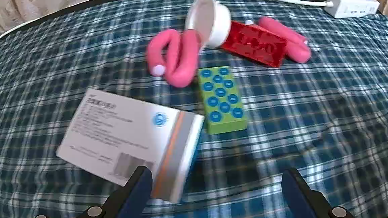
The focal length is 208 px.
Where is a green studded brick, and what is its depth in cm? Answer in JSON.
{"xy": [222, 99], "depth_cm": 16.5}
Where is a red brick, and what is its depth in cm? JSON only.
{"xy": [255, 44], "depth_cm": 19.9}
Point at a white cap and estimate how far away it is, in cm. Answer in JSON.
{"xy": [208, 24], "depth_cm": 18.7}
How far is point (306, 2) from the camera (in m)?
0.282
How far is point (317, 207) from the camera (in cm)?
7.4
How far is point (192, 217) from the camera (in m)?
0.126
